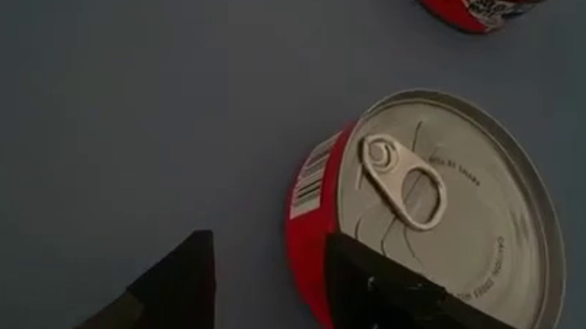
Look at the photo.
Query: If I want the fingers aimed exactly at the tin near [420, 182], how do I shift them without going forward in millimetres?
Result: Right by 46 millimetres, up by 6 millimetres
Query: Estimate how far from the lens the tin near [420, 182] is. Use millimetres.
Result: Roughly 139 millimetres
